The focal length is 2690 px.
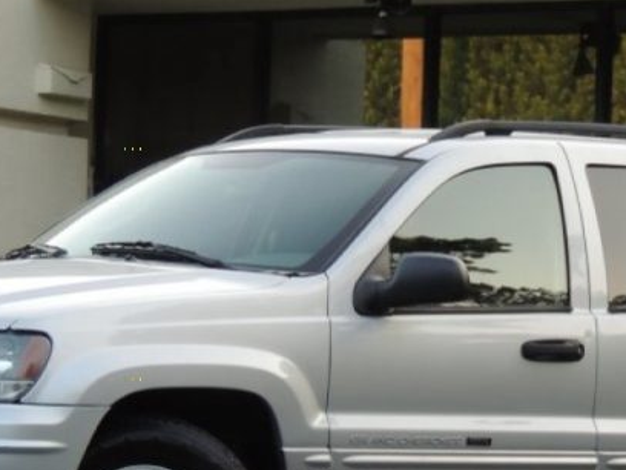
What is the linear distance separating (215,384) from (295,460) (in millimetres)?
393

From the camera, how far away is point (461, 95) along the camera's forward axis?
1819 centimetres

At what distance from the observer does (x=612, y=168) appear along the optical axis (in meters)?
9.66

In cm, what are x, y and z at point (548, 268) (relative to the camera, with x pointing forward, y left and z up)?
(930, -82, -11)

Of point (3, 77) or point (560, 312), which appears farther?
point (3, 77)

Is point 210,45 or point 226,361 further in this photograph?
point 210,45

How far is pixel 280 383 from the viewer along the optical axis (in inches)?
334

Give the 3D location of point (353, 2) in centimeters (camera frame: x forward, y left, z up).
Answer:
(1835, -28, 158)

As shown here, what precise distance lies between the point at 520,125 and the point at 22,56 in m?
9.13

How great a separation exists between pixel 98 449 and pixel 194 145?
35.8ft

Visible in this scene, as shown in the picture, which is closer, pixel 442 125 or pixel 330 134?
pixel 330 134

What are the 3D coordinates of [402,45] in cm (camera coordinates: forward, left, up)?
(1839, -61, 129)

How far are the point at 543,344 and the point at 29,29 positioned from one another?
31.9 ft

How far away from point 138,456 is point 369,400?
2.71 feet

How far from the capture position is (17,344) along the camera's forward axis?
8111 mm

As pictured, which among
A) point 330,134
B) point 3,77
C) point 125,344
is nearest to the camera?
point 125,344

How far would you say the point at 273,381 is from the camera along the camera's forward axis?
8458 mm

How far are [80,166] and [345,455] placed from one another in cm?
1038

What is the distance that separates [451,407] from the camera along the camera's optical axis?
8844mm

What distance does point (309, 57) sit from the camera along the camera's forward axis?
18.8 m

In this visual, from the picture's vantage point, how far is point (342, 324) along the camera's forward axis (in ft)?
28.3

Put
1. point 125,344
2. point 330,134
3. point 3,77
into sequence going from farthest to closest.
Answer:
point 3,77
point 330,134
point 125,344

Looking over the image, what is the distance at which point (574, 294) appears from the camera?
9280 millimetres
